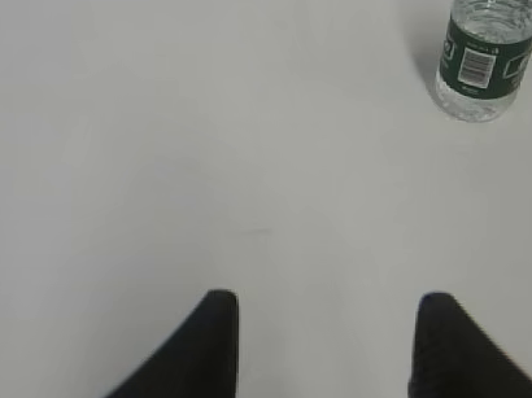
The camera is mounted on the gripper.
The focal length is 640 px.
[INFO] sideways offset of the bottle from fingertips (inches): right by 3.9
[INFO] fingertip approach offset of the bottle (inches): 11.5
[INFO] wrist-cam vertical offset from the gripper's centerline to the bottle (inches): up by 0.5
